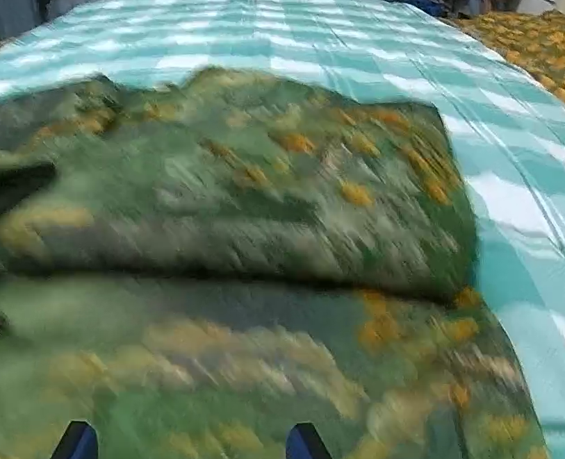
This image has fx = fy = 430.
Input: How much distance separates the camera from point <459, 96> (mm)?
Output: 604 millimeters.
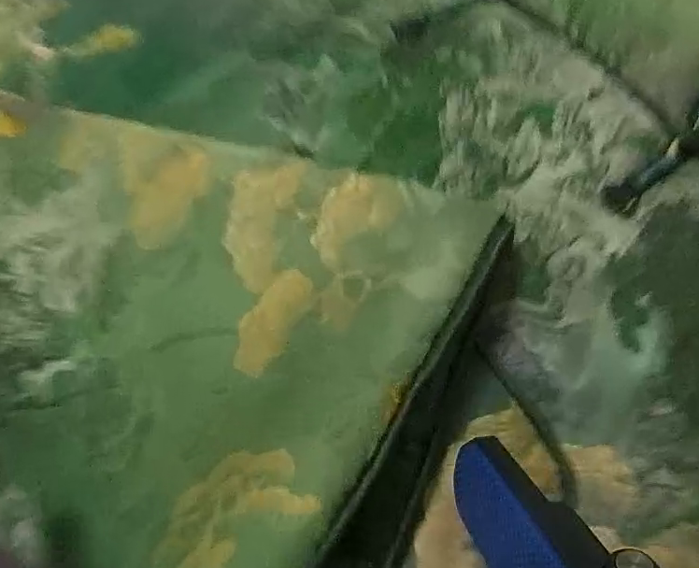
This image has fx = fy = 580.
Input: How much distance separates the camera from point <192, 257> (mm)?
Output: 136 millimeters.
